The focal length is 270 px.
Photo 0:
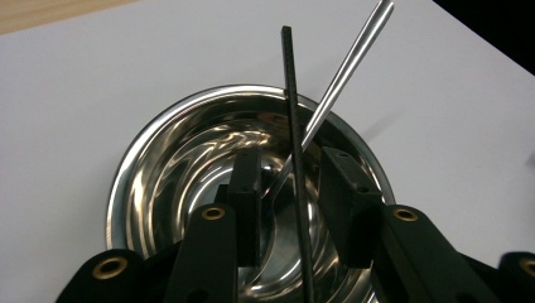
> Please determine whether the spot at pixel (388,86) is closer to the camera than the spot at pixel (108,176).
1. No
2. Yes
1.
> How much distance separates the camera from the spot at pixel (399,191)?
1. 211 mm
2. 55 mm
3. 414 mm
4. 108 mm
1.
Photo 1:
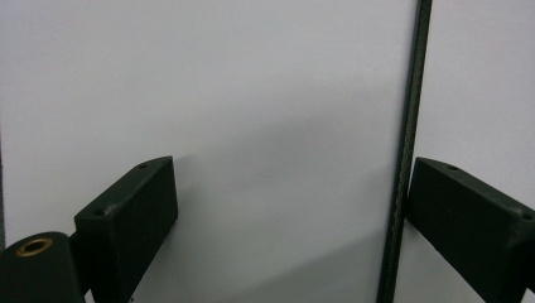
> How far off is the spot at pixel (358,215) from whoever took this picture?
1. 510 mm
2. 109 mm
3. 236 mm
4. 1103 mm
2.
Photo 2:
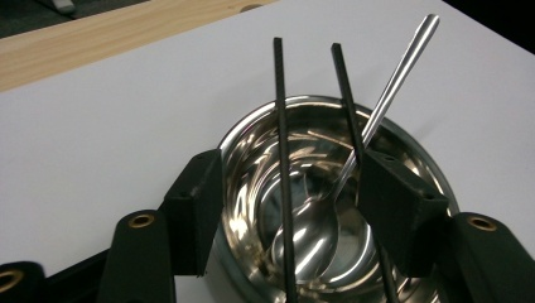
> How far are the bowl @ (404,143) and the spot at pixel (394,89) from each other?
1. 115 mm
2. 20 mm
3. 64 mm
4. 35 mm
4.
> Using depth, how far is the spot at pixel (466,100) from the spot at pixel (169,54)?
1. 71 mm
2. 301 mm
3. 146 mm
2.
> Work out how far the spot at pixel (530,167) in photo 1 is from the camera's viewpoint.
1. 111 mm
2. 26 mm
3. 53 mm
1.
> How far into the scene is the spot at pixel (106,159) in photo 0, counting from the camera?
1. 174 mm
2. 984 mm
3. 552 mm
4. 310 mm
1.
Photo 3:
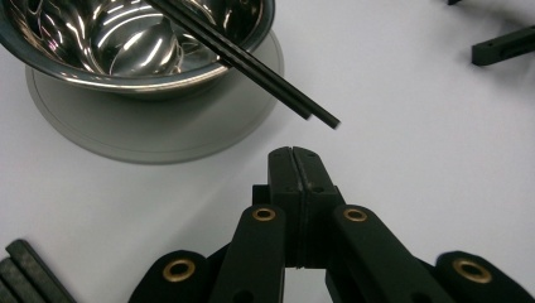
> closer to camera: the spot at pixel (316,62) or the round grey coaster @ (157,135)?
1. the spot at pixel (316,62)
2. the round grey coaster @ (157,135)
2.
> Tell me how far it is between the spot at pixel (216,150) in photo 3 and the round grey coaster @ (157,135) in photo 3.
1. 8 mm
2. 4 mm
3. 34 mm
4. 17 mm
3.
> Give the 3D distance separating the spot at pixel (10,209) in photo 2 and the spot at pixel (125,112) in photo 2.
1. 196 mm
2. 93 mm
2.
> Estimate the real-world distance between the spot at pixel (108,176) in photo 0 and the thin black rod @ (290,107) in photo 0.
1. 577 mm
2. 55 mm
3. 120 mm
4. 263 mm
3.
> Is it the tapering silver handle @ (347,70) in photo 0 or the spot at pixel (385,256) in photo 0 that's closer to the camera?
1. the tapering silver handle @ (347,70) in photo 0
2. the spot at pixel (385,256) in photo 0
2.
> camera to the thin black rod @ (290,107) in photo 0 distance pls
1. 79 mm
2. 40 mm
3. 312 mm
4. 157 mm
4.
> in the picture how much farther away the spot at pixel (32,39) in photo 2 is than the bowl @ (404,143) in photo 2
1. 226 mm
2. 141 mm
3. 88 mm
3.
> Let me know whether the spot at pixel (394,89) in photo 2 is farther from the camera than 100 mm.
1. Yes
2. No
1.
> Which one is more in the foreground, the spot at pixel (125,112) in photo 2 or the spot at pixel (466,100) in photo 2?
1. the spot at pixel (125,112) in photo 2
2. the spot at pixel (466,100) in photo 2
1.
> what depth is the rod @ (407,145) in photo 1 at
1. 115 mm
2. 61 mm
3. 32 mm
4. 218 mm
1.
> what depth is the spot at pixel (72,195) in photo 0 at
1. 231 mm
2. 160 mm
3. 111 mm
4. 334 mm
2.
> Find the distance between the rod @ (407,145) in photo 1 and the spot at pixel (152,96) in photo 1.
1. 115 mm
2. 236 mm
1.
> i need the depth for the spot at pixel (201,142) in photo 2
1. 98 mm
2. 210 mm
2.
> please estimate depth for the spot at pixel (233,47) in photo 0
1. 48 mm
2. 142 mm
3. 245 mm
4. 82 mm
3.
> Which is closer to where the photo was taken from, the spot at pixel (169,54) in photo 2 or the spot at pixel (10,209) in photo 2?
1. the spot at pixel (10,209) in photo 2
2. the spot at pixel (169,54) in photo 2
1.
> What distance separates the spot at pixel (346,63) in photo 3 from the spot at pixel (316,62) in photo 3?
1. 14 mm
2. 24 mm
2.
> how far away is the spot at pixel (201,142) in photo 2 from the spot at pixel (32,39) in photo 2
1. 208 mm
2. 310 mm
1.
